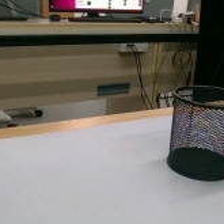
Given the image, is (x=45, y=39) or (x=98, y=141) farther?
(x=45, y=39)

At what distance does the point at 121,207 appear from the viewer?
0.31 m

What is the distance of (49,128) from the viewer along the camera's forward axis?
21.25 inches

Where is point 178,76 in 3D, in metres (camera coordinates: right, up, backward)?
(0.411, 0.218, -1.898)

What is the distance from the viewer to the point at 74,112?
2311mm

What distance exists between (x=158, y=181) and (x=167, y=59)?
153.7 cm

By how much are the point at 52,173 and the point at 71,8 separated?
1597mm

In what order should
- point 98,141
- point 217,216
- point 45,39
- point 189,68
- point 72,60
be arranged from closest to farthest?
point 217,216 < point 98,141 < point 45,39 < point 72,60 < point 189,68

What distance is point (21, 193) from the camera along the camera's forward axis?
31.6 centimetres

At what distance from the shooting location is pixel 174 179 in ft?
1.20

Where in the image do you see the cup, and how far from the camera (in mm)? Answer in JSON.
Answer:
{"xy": [207, 132], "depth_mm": 350}

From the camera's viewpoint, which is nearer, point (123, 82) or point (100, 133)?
point (100, 133)

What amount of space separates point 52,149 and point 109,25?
4.276ft

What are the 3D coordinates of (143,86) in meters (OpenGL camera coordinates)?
(0.183, 0.152, -1.806)

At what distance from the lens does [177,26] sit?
5.793 ft

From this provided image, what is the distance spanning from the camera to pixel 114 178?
361mm

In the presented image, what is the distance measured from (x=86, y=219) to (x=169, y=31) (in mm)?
1587

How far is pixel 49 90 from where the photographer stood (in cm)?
156.0
